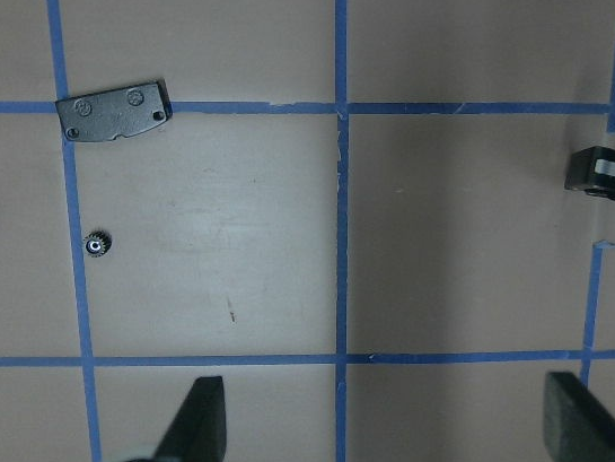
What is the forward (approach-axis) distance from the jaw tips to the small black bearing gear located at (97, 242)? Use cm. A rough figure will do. That'd be 31 cm.
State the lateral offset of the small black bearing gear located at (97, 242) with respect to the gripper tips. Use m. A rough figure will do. About 0.23 m left.
